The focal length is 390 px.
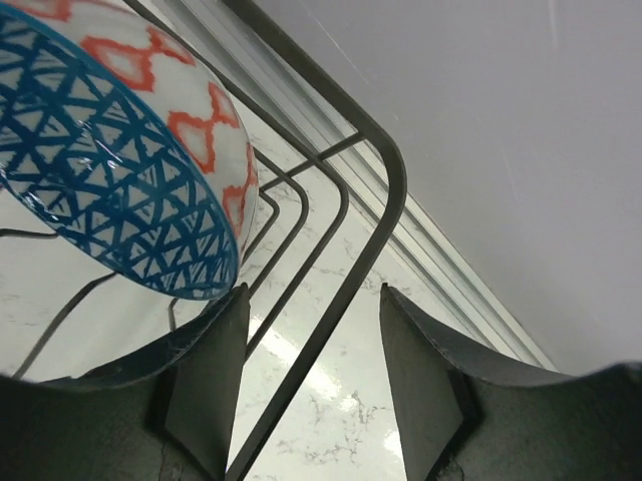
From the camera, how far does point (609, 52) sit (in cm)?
15.1

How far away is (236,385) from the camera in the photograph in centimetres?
12.4

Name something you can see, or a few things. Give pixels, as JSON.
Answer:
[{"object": "small blue-patterned bowl", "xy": [111, 170]}]

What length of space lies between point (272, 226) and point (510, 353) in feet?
0.737

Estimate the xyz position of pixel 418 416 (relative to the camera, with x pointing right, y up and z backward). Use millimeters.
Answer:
(24, -42, -94)

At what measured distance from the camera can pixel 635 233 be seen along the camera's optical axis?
0.675 ft

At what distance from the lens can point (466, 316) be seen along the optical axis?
11.75 inches

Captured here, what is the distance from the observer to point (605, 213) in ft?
0.686

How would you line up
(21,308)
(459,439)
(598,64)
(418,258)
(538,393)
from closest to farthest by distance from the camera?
1. (538,393)
2. (459,439)
3. (598,64)
4. (21,308)
5. (418,258)

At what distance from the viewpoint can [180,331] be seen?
100 mm

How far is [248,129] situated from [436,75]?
112mm

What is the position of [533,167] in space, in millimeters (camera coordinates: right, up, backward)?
(120, 41, -219)

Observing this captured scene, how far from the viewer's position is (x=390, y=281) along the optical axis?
27.2 cm

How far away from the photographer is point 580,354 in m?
0.335

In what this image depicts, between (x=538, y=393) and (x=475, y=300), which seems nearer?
(x=538, y=393)

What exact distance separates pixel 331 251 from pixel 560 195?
137mm

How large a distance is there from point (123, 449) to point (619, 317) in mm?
315

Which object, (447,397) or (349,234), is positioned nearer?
(447,397)
